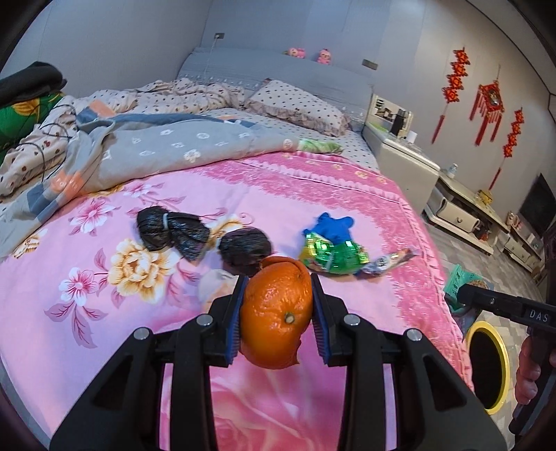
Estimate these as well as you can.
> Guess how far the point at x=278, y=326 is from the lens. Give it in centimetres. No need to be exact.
8 cm
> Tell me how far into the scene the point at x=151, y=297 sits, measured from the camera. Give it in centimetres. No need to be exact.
22 cm
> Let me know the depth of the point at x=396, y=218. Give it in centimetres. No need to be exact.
49 cm
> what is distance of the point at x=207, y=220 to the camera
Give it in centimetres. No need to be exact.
36 cm
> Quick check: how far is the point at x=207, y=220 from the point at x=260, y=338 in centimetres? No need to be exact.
31 cm
